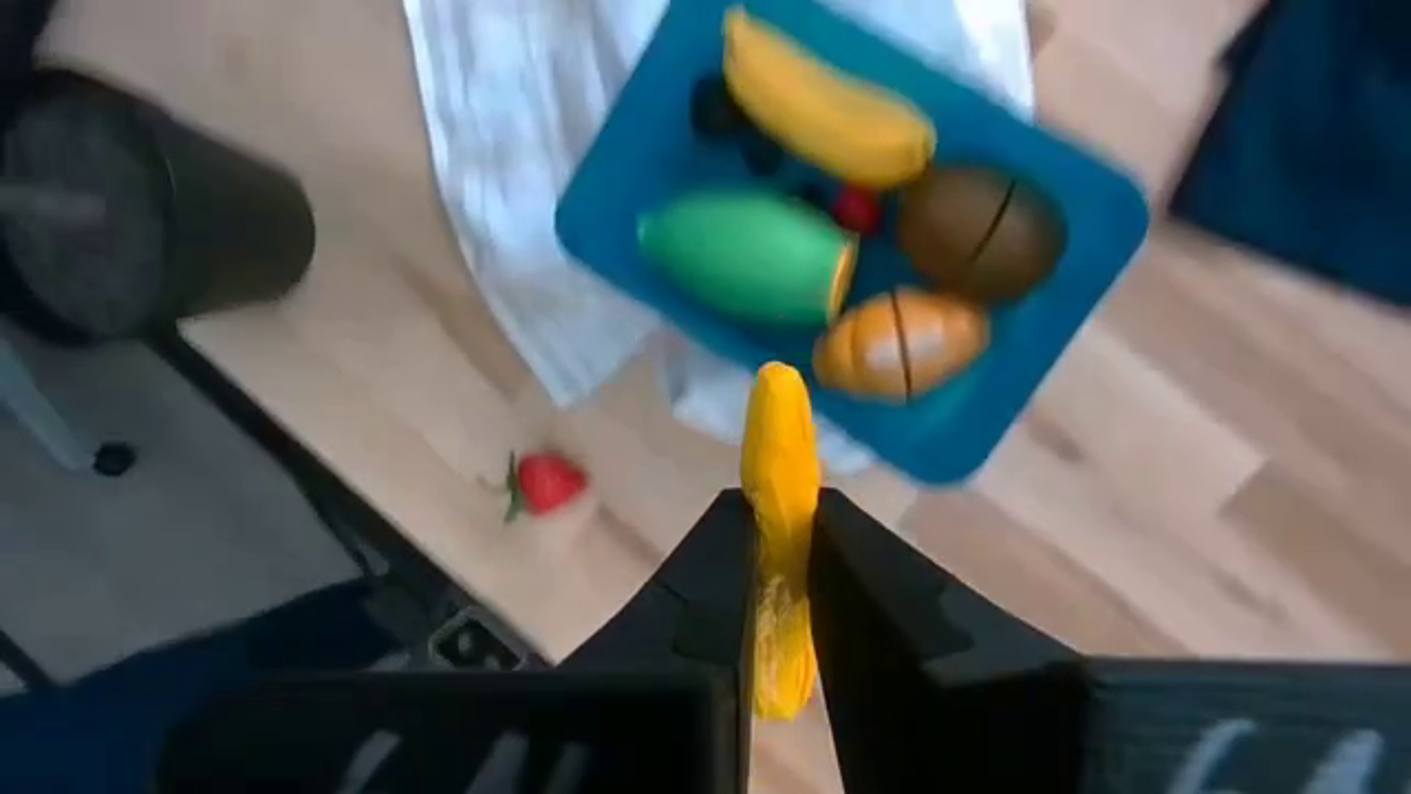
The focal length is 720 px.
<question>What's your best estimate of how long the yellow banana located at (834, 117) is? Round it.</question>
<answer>9 centimeters</answer>
